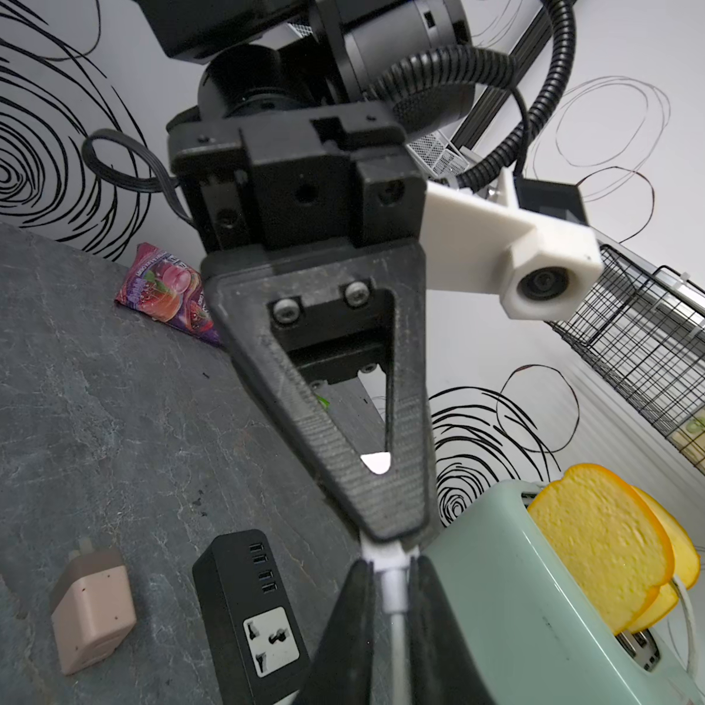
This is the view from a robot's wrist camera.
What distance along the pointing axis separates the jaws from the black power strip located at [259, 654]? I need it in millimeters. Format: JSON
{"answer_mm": 87}
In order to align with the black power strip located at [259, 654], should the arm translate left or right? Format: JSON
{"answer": "left"}
